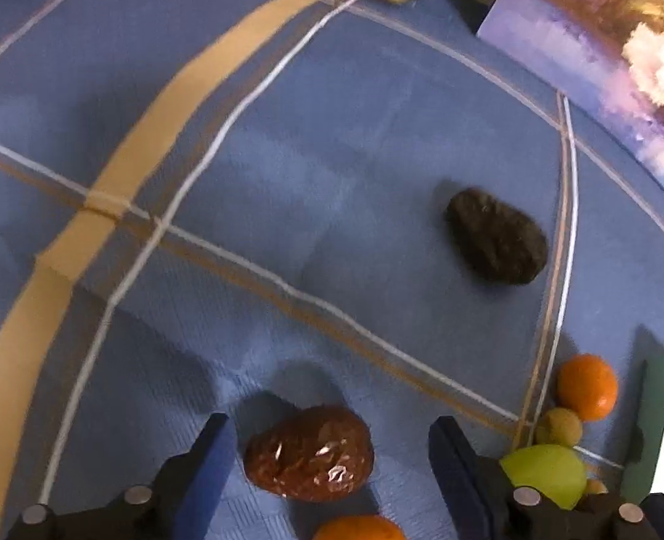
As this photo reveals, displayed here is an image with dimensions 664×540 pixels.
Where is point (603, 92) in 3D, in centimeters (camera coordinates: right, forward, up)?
(24.5, 25.3, 17.3)

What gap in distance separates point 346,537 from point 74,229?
162 mm

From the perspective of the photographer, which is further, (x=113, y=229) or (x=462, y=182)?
(x=462, y=182)

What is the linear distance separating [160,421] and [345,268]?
0.10 meters

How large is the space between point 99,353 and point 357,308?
0.346ft

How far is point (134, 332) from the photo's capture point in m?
0.13

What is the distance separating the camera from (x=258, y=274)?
0.15 metres

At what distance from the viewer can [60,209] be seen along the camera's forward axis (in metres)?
0.14

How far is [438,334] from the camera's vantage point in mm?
158

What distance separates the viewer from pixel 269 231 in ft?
0.51

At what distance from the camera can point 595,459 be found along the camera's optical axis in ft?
0.51

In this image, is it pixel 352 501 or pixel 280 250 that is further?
pixel 280 250

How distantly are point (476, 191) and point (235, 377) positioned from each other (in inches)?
5.46

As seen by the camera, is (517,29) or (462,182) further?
(517,29)

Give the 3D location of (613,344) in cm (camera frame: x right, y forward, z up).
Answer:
(17.5, 18.4, -4.0)

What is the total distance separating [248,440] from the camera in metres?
0.12

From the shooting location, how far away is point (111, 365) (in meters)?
0.12
